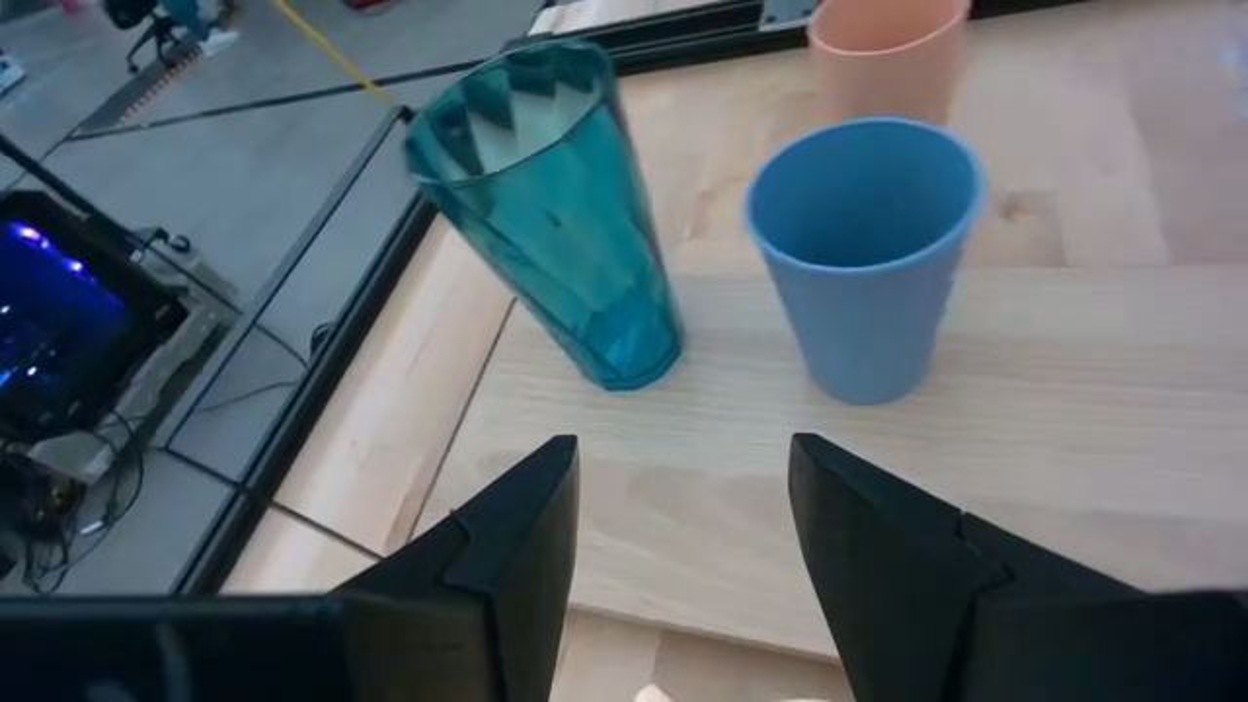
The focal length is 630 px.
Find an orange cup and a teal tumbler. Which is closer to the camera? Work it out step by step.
Orange cup: pixel (894, 80), depth ≈ 31.8 cm
Teal tumbler: pixel (548, 110), depth ≈ 28.0 cm
Compare the depths: 28.0 < 31.8
Answer: teal tumbler
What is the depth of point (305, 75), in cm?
340.6
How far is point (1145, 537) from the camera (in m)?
0.23
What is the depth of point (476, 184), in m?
0.22
